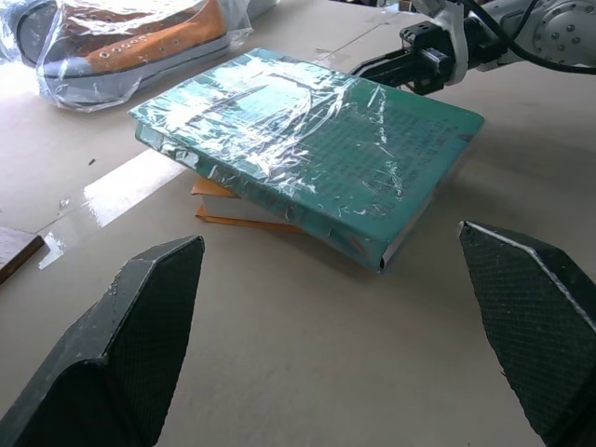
For this image, is the camera closer to the point at (406, 215) or not, when compared with the point at (547, 257)?
Answer: No.
I want to know how far the point at (548, 278) is from the camera.
Answer: Depth: 69 mm.
Tell me how far into the scene the point at (247, 35) sits, measured from the camera.
Answer: 559 mm from the camera.
What's the z-distance of the point at (513, 369) from the camera?
Answer: 77 mm.
Between the point at (10, 315) and the point at (576, 379), which is at greater depth?
Answer: The point at (10, 315) lies farther out.
Kindly provide the distance between the point at (406, 215) and the point at (513, 369).
Answer: Roughly 137 mm in a straight line.
